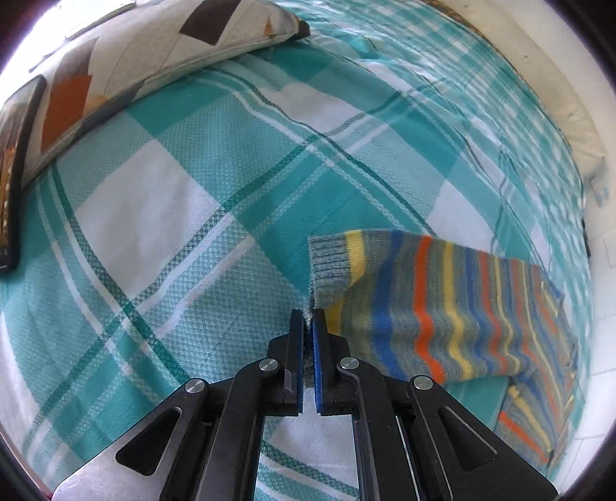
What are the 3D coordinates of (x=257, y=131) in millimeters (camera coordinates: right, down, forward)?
(-32, -83, 142)

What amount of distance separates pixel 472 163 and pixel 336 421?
0.28 meters

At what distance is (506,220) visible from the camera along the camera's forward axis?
19.9 cm

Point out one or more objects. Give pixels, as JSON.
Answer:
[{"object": "patterned pillow", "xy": [154, 50]}]

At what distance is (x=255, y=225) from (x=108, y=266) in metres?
0.09

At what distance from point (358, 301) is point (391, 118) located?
18.5 cm

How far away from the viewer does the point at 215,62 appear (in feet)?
0.51

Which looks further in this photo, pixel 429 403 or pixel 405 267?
pixel 405 267

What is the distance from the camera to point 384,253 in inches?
5.01

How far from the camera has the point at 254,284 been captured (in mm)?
113

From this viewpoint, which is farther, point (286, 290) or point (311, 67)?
point (311, 67)

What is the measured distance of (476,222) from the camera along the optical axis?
0.18m

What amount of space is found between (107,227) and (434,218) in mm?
219

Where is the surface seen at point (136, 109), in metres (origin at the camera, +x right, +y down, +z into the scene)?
(-0.134, -0.116, 0.126)

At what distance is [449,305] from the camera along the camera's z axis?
137 mm

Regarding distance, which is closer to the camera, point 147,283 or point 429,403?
point 429,403

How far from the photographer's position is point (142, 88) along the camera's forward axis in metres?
0.12

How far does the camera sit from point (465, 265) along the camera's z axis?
0.15m
